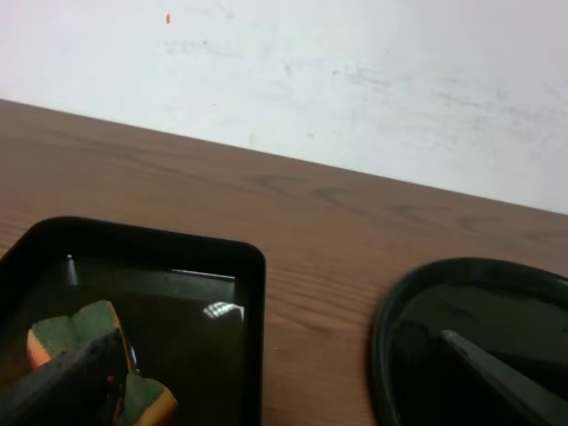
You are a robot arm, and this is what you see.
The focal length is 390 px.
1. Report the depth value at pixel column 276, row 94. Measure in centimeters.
55.7 centimeters from the camera.
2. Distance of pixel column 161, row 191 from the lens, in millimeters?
Pixel column 161, row 191 sits about 461 millimeters away.
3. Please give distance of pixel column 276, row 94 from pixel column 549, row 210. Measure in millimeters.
The distance is about 493 millimeters.
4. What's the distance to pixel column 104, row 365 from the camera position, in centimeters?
Approximately 8.9 centimeters.
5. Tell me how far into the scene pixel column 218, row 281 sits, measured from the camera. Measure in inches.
Approximately 13.6 inches.
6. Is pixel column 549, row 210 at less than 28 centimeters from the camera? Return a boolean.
false
